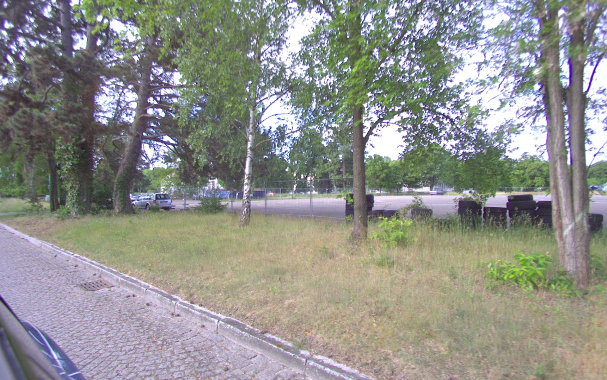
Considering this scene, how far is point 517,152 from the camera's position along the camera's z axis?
8478 millimetres

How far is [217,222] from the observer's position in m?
12.9

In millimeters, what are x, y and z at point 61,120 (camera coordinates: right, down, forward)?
(-9018, -2518, 11971)

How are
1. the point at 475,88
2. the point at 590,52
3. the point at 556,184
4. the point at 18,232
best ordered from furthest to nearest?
the point at 18,232, the point at 556,184, the point at 475,88, the point at 590,52

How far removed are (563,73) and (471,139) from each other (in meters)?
5.69

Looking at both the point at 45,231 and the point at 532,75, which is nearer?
the point at 532,75

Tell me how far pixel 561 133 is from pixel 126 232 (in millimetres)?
10449

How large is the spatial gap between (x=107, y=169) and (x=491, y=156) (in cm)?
2707

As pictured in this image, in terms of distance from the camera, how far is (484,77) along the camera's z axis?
258 centimetres

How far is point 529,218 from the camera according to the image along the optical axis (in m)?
7.36

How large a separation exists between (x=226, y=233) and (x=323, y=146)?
4062mm

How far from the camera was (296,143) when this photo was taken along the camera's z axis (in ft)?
36.1

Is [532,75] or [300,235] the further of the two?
[300,235]

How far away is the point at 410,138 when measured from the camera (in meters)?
7.18

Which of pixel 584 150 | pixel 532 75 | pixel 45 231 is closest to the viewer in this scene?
pixel 532 75

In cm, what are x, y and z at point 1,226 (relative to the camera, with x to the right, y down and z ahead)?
(-1521, 186, 1611)

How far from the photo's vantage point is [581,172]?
388 cm

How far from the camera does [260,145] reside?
36.4 ft

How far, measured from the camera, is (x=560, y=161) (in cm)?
390

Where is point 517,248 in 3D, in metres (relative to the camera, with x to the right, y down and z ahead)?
(4.18, 1.11, 6.04)

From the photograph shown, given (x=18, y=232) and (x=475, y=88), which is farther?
(x=18, y=232)

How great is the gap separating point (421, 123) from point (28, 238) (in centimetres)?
1316

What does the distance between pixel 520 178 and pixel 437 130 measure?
330 cm
